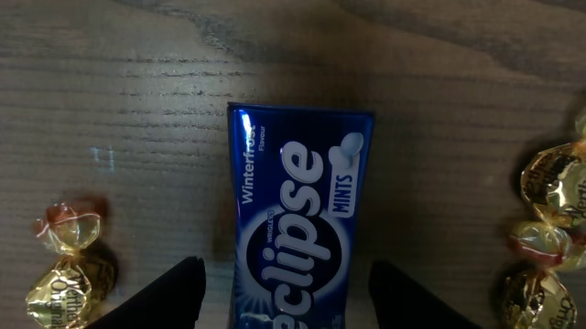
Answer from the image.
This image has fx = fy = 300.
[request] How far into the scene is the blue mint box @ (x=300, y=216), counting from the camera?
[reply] 0.081 metres.
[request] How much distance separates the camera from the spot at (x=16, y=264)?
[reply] 0.109 metres.
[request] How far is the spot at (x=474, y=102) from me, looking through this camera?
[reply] 0.099 metres.
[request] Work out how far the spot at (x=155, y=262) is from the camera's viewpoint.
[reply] 0.109 metres.
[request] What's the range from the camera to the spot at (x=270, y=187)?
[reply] 0.080 metres.
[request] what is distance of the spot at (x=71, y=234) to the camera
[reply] 0.097 metres.
